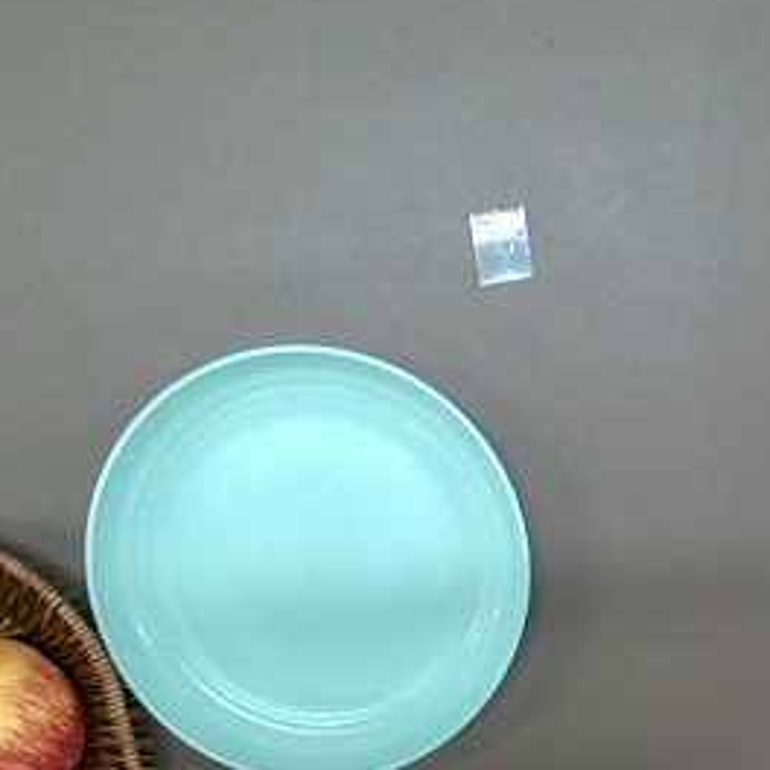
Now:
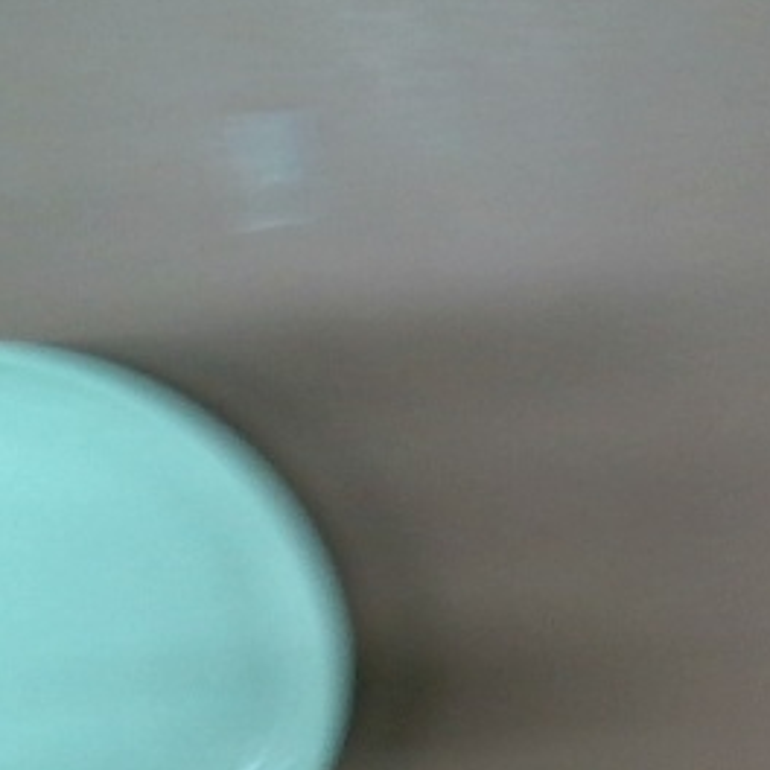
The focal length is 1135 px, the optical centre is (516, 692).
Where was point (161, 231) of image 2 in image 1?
[430, 284]
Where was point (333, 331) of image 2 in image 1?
[536, 351]
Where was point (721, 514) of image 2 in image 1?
out of view
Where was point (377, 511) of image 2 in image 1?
[557, 478]
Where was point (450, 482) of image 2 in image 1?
[609, 459]
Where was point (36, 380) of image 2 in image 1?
[343, 374]
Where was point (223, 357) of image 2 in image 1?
[462, 367]
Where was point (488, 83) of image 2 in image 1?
[647, 193]
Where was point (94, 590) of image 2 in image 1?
[359, 525]
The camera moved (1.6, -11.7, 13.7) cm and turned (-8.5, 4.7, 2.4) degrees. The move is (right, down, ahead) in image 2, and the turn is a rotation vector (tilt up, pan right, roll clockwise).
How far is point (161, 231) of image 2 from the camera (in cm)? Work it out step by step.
In image 1: (430, 284)
Lens distortion: small
With the camera's turn undone = (430, 284) rotated by (8.5, -4.7, -2.4) degrees = (304, 82)
Parallax in y = 82 - 231 = -149 px
Pixels from centre = 82 - 692 = -610 px
Depth = (focal length · move down - pixels from centre · move ahead) / parallax = (1135 · (-11.7) - (-610) · 13.7) / (-149) = (-13279.5 - (-8357)) / (-149) = -4922.5 / (-149) = 33.0 cm
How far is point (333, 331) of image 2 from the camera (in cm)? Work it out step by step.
In image 1: (536, 351)
Lens distortion: small
With the camera's turn undone = (536, 351) rotated by (8.5, -4.7, -2.4) degrees = (422, 158)
Parallax in y = 158 - 331 = -173 px
Pixels from centre = 158 - 692 = -534 px
Depth = (focal length · move down - pixels from centre · move ahead) / parallax = (1135 · (-11.7) - (-534) · 13.7) / (-173) = (-13279.5 - (-7315.8)) / (-173) = -5963.7 / (-173) = 34.5 cm
